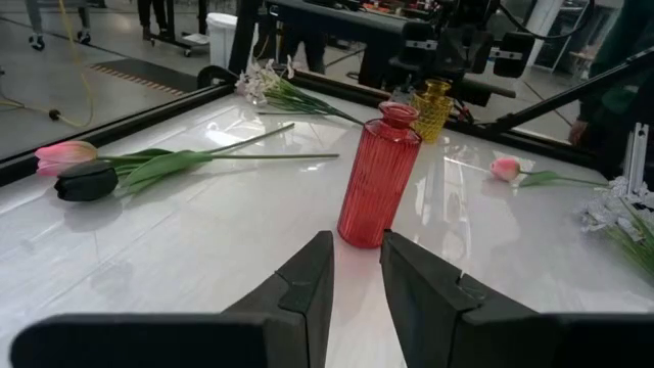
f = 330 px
How far laterally do the gripper fingers have to travel to be aligned with the pink bud?
[1] 9.8 in right
[2] 9.8 in left
=> [2] 9.8 in left
Report the distance the pink bud lies ahead of the fingertips along the gripper's heading.
[1] 11.4 in
[2] 7.6 in
[3] 25.9 in
[4] 17.2 in
=> [2] 7.6 in
